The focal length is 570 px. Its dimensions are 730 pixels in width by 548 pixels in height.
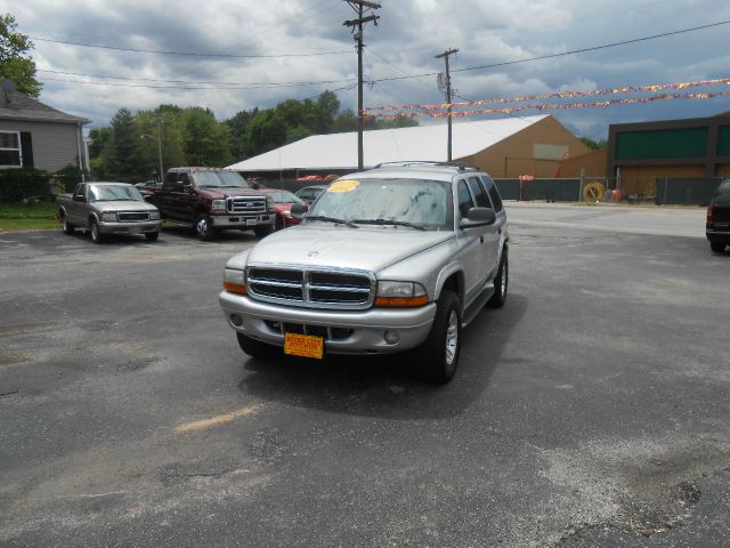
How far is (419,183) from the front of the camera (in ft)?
19.9

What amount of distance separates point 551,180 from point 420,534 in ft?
146

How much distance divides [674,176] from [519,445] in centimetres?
4493

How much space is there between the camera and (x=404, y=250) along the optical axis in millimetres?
4750

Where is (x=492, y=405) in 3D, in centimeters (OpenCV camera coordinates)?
(101, 105, 454)

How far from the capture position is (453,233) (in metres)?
5.49

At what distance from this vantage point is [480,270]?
6340 millimetres

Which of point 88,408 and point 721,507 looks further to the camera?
point 88,408

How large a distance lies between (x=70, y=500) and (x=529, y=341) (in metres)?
4.72

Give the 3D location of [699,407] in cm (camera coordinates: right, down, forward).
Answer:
(264, 105, 451)

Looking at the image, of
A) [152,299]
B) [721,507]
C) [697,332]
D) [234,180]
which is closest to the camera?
[721,507]

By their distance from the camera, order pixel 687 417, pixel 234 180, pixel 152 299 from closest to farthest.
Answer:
pixel 687 417 < pixel 152 299 < pixel 234 180

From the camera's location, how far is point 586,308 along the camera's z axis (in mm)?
7969

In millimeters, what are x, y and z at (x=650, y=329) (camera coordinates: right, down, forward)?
(3436, 665, 6883)

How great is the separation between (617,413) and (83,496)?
12.2 feet

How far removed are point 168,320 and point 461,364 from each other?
3895 mm

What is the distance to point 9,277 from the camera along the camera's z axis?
10258 mm

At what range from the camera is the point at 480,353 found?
5.91 m

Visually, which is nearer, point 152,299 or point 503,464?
point 503,464

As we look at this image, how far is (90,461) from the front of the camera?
365 cm

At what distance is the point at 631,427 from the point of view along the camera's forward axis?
4.16 m

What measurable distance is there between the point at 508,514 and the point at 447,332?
1.91m
